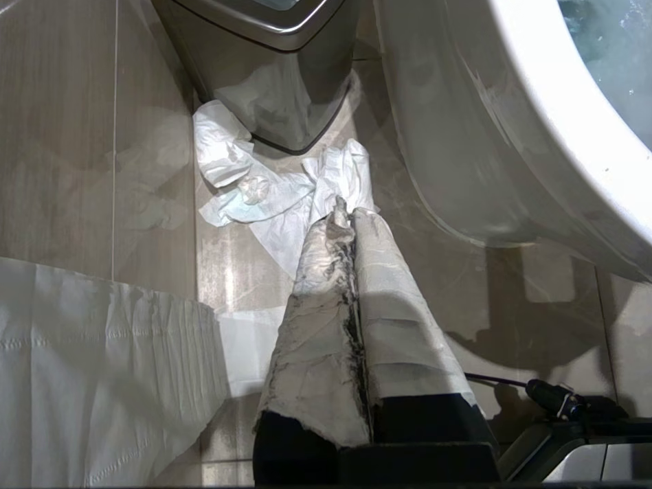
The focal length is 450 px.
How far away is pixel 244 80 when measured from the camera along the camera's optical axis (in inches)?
21.17

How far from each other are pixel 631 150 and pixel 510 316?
18.16 inches

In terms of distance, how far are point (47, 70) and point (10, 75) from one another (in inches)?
1.54

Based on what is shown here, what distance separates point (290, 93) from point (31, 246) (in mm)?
346

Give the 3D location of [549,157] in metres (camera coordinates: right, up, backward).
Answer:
(0.124, 0.048, -0.254)

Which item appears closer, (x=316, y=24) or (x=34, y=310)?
(x=34, y=310)

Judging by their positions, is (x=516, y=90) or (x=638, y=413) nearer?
(x=516, y=90)

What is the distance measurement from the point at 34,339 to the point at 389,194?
1.754ft

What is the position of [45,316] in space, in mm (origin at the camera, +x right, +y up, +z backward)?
(-174, -44, -266)

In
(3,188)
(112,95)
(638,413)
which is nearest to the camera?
(3,188)

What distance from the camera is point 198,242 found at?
0.641 m

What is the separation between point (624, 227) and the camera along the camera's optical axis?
0.237m

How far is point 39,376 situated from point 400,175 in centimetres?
56.4

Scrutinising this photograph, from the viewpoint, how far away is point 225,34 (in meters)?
0.467

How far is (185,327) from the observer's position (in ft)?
1.590

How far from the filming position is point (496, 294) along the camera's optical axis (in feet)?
2.185

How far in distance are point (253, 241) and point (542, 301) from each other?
0.434m

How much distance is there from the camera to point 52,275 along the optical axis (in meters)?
0.279

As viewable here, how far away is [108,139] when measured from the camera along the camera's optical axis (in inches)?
14.49

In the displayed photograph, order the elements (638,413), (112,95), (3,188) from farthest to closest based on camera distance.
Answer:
(638,413) → (112,95) → (3,188)

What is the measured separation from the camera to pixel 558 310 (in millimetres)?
664

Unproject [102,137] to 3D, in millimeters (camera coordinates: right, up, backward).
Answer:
(-183, 87, -357)
